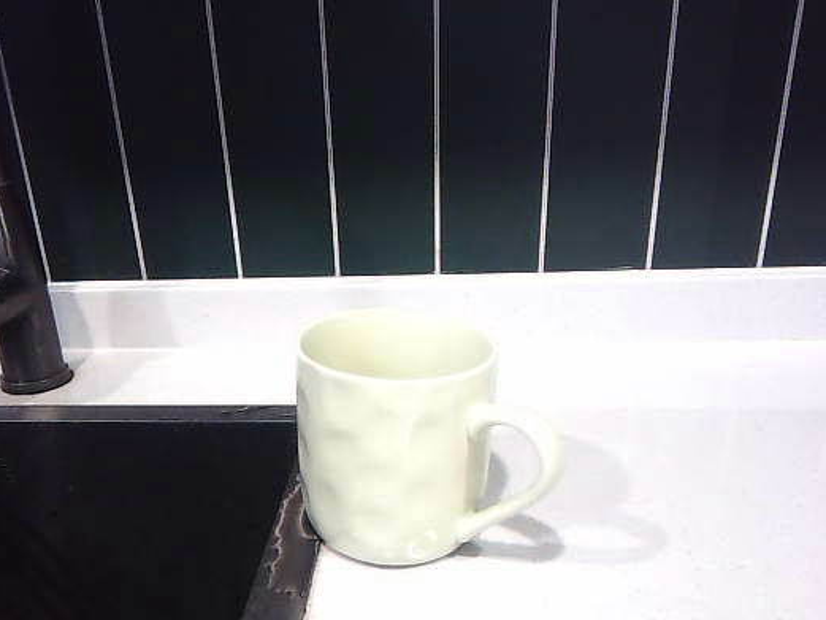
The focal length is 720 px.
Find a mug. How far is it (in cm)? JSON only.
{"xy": [397, 436], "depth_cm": 28.7}
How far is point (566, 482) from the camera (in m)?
0.379
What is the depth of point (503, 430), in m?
0.434
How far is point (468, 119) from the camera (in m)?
0.510
